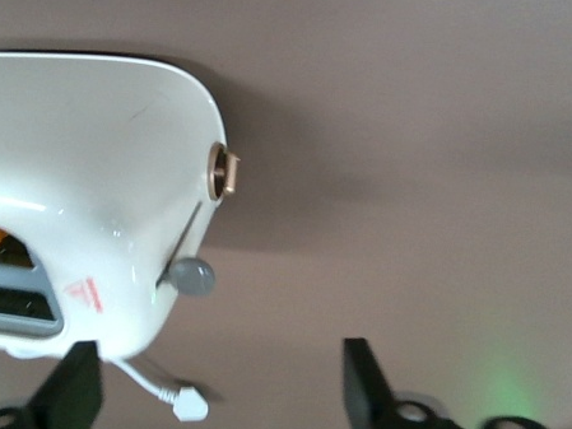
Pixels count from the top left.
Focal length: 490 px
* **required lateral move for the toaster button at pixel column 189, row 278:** left
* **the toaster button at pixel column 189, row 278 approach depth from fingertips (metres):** 0.09
